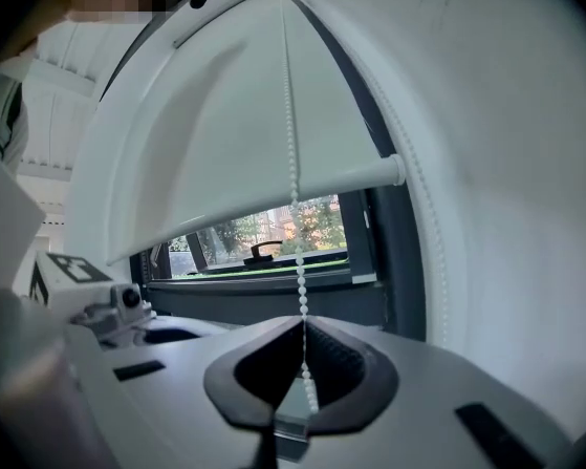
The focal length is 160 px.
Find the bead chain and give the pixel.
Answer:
(293,184)

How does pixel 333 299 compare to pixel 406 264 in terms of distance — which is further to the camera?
pixel 333 299

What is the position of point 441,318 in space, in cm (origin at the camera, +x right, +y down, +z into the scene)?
(13.8, 7.9, 10.1)

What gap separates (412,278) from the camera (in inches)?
5.48

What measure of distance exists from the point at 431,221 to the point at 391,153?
3.63 inches

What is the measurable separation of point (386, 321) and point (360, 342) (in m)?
0.183

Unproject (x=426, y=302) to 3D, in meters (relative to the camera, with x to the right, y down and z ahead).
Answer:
(0.146, 0.076, 0.132)

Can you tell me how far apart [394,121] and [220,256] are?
2.220 feet

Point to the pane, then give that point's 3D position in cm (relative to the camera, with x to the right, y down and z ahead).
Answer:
(254, 236), at (-13.8, 0.7, 55.7)

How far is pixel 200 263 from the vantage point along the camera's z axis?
0.656 m

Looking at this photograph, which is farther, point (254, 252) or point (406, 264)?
point (254, 252)

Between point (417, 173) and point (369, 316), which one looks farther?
point (369, 316)

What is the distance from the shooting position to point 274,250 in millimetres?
528

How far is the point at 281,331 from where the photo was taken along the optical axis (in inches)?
3.40

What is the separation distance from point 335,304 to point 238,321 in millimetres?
199

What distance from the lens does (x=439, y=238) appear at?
0.105 m

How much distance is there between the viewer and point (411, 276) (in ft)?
0.459

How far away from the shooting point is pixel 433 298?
0.384 feet

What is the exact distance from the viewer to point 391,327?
17.0 cm
